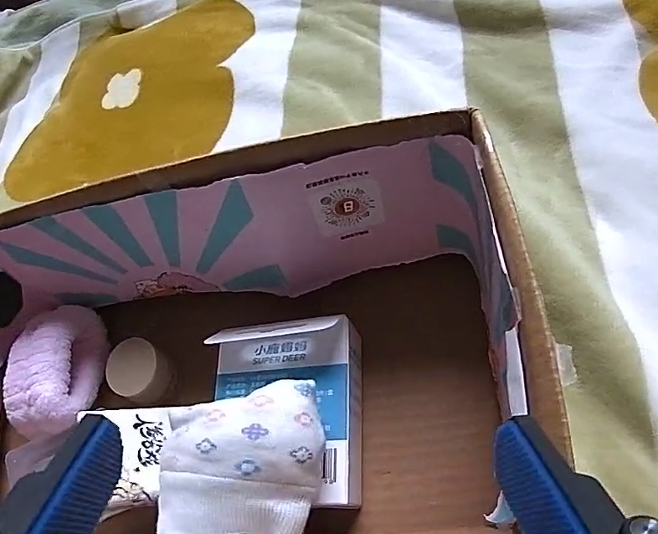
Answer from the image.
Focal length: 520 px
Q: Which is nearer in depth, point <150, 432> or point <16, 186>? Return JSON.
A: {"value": "point <150, 432>"}
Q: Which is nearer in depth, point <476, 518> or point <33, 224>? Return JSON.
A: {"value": "point <476, 518>"}
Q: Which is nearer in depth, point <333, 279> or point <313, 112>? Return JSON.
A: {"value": "point <333, 279>"}
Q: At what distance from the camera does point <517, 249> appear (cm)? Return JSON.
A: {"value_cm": 15.1}
